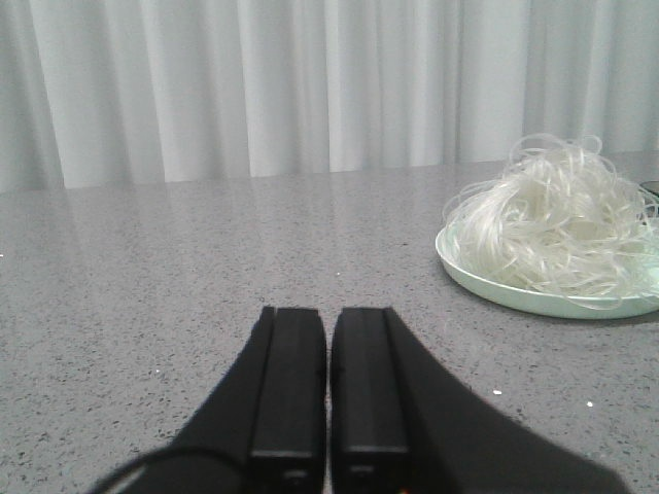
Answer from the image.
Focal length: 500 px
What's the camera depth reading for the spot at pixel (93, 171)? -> roughly 791 millimeters
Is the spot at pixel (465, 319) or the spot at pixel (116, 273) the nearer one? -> the spot at pixel (465, 319)
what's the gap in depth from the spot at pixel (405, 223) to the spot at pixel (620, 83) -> roughly 257 millimeters
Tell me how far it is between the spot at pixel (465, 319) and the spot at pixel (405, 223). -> roughly 209 millimeters
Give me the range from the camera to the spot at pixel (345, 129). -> roughly 772 millimeters
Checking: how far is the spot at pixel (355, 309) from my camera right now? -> roughly 116 millimeters
